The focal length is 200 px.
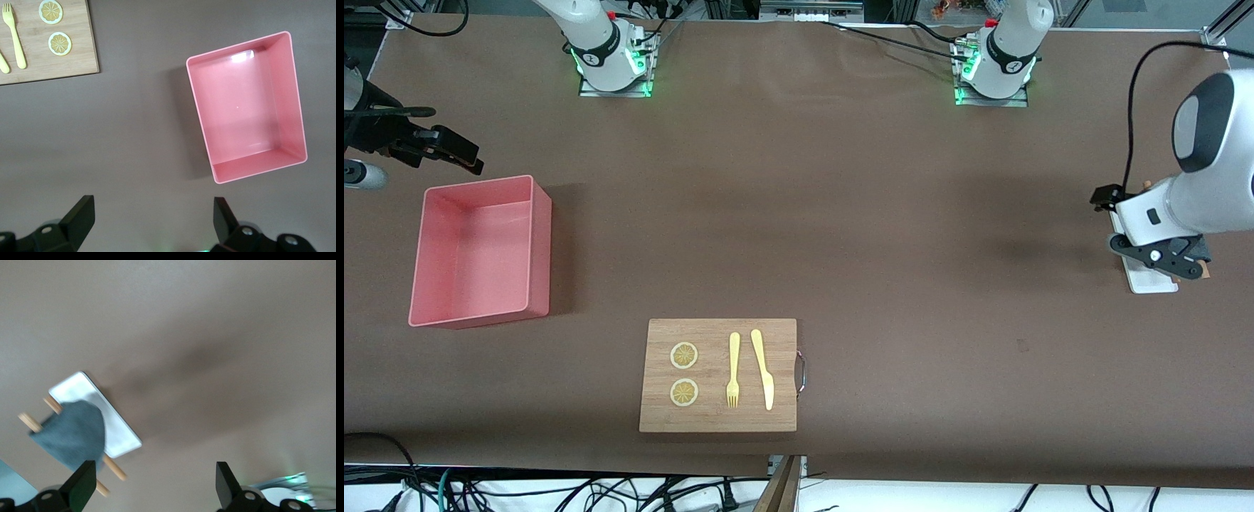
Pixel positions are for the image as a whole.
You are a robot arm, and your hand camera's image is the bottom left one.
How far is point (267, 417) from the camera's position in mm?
485

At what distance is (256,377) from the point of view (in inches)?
17.29

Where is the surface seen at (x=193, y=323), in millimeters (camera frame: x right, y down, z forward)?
(46, -126, 396)

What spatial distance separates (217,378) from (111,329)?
24.5cm

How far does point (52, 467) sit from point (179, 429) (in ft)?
1.357

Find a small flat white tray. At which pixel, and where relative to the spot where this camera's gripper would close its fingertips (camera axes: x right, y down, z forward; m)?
(116,427), offset (-0.127, 0.038, 0.357)

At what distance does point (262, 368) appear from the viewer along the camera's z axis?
430 millimetres

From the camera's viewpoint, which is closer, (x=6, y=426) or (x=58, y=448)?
(x=58, y=448)

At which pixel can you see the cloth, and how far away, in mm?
[73,432], 386 mm

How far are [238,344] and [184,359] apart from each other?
113 mm

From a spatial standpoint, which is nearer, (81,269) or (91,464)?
(91,464)

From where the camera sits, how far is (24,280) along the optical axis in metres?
0.377

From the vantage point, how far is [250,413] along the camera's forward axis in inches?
19.01

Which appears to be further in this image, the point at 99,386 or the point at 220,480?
the point at 99,386

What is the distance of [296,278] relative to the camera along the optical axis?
351mm

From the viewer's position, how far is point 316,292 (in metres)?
0.360

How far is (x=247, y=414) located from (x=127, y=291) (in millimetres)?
373

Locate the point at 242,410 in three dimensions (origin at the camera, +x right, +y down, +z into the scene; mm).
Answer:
(172, 54, 480)

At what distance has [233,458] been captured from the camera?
0.551 metres
